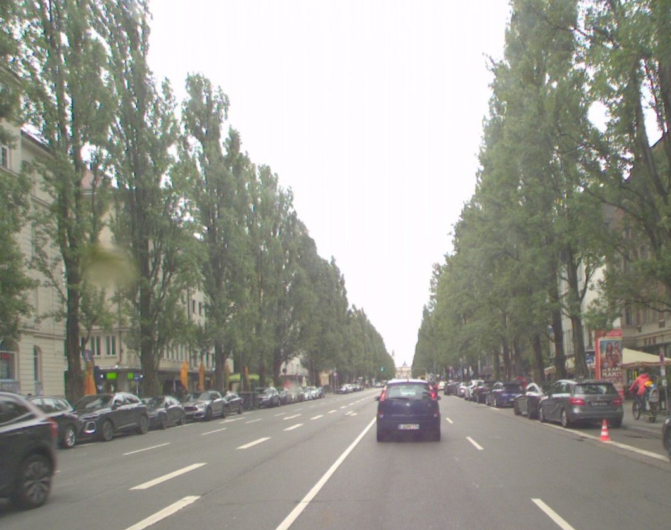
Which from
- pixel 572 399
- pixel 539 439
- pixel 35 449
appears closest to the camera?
pixel 35 449

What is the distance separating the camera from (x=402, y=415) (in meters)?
14.6

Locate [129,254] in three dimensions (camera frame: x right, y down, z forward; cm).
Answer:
(-1221, -41, 3905)

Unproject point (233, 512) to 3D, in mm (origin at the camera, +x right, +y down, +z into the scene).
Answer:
(-1202, 2864, 6999)

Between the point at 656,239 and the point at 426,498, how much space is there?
63.3ft

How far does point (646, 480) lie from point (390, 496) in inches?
153

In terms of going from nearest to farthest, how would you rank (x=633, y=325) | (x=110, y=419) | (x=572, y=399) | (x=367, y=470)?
(x=367, y=470), (x=572, y=399), (x=110, y=419), (x=633, y=325)

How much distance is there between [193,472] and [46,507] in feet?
9.74

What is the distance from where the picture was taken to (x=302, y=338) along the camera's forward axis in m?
76.8

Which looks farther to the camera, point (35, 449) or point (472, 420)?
point (472, 420)

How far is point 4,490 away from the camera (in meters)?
7.55

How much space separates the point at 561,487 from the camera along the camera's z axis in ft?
26.0

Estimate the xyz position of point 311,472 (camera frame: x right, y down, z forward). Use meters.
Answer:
(-0.41, 3.48, 10.12)

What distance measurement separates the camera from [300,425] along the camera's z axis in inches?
905

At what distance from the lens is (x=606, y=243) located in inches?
972

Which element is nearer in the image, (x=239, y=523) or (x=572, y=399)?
(x=239, y=523)

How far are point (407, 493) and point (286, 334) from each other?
224 ft

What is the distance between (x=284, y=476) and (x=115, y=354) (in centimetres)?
5181

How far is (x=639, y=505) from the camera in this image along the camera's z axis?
670 centimetres

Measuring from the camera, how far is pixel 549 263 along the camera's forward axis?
120 ft

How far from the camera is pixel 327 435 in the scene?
58.6 ft

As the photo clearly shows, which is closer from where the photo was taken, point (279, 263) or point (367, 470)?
point (367, 470)

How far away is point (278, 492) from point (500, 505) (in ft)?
10.4
